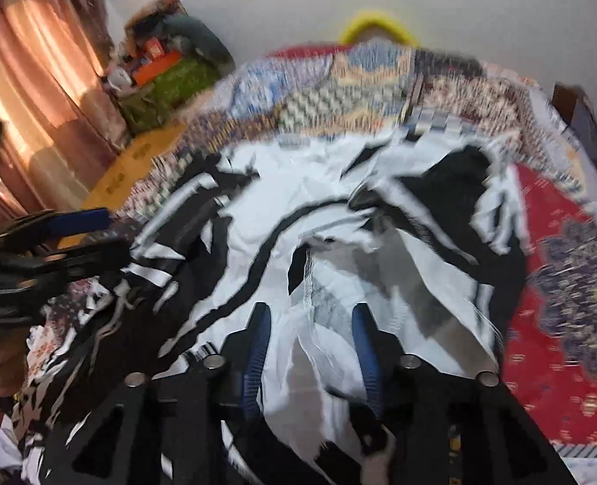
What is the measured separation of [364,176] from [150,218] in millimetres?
243

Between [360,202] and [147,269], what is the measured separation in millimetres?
207

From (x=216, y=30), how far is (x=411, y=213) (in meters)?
1.690

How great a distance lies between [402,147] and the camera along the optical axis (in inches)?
7.43

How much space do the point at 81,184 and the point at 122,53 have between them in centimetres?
91.8

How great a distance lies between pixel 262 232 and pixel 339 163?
8.6 cm

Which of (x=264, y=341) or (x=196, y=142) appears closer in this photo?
(x=264, y=341)

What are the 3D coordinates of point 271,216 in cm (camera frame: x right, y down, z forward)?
(-2.0, -1.9, 19.6)

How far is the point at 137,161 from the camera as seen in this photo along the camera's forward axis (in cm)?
67.2

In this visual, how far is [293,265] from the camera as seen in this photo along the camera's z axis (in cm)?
17.0

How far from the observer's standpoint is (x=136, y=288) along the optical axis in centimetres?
22.3

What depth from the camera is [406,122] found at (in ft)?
0.774

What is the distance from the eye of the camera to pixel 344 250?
6.27 inches

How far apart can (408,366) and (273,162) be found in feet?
0.742

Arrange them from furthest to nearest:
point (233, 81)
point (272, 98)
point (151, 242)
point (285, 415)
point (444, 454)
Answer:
point (233, 81)
point (272, 98)
point (151, 242)
point (285, 415)
point (444, 454)

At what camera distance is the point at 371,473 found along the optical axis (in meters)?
0.094

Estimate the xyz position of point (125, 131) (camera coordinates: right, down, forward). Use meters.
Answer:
(-1.172, -0.746, 1.421)

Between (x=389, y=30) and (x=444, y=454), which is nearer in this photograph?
(x=444, y=454)

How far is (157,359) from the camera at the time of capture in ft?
0.508

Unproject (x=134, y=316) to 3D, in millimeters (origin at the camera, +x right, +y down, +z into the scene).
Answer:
(-144, 64, 196)

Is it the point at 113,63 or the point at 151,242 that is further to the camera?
the point at 113,63

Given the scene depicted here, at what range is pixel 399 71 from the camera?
1.347ft

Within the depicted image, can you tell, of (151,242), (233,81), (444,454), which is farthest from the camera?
(233,81)
